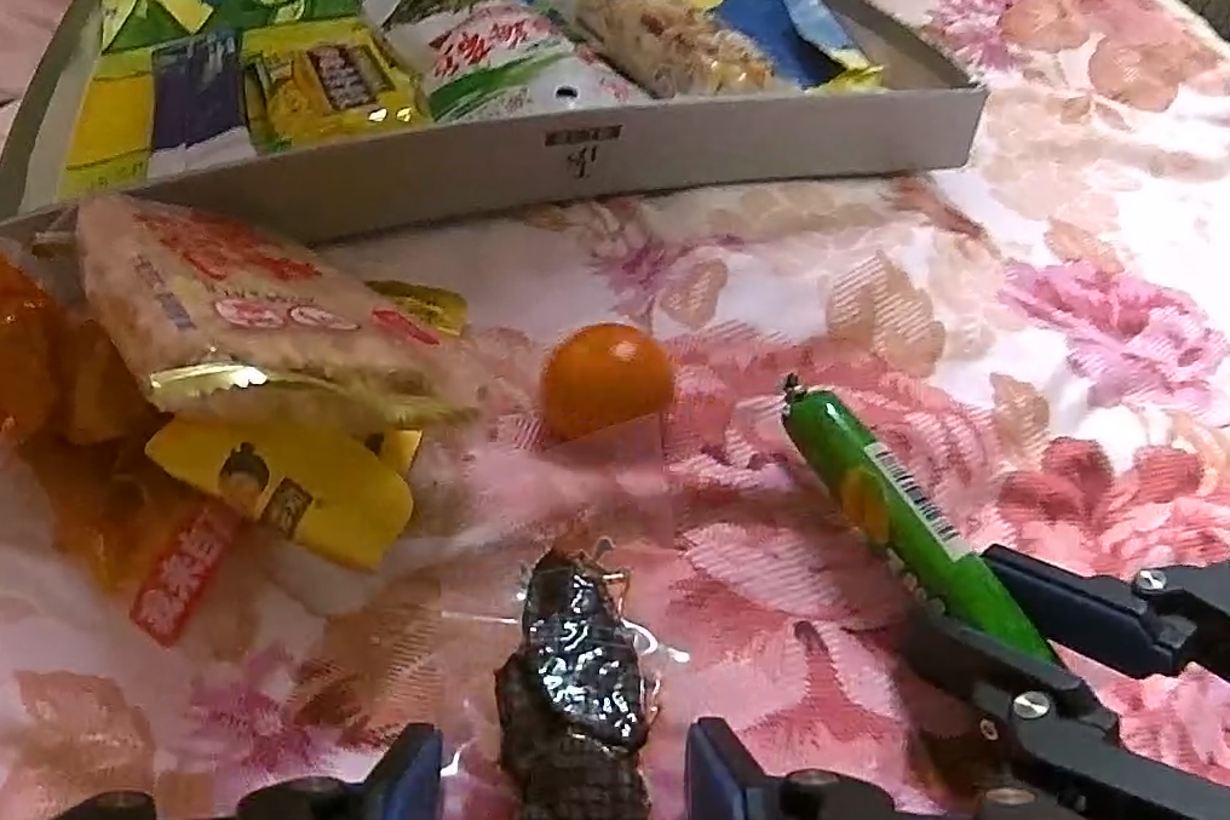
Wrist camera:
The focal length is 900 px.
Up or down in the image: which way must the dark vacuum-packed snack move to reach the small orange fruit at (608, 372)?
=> up
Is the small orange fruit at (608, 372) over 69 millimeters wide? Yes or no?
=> No.
